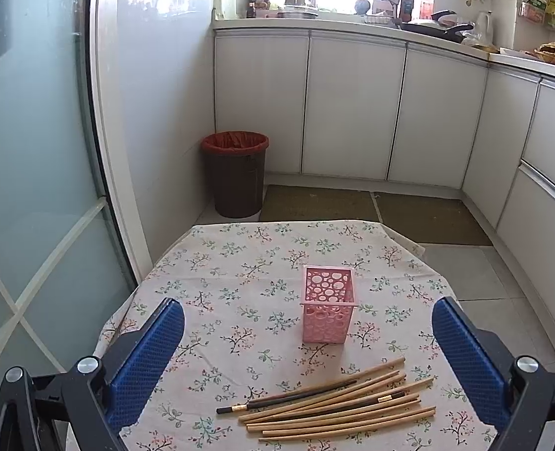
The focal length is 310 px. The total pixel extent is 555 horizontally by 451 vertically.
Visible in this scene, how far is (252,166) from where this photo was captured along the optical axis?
44.52 inches

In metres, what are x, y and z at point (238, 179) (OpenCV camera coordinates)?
(-0.149, -0.173, 1.144)

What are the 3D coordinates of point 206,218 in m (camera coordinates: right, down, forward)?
(-0.296, -0.028, 1.243)

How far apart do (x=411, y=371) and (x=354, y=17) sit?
1732 millimetres

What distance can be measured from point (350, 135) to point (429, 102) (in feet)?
1.284

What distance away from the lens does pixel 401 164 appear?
1.310 m

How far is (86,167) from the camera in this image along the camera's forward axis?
412 mm

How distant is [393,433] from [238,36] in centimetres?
134.1

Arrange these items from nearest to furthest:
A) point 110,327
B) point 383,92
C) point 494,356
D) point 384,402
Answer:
point 494,356 < point 384,402 < point 110,327 < point 383,92

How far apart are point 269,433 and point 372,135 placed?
121.8 centimetres

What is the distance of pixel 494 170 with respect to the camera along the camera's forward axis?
101.4 cm

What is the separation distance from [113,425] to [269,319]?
44.5 centimetres

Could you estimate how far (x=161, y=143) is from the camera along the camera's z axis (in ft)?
2.800

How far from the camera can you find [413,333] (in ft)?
1.494

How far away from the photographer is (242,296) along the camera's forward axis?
0.540m

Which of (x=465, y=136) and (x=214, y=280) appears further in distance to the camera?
(x=465, y=136)

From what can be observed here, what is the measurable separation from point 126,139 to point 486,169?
4.393ft

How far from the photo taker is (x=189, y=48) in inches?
35.71

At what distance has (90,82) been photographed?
0.355 metres

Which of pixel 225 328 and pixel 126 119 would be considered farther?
pixel 126 119

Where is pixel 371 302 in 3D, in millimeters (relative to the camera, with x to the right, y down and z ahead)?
(167, 140, 522)

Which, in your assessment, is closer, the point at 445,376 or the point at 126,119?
the point at 445,376

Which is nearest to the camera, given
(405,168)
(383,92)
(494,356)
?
(494,356)
